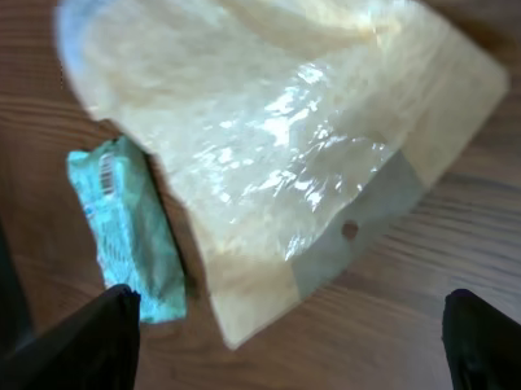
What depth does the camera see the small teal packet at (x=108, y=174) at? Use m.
0.260 m.
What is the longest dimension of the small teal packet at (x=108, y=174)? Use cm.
12.0 cm.
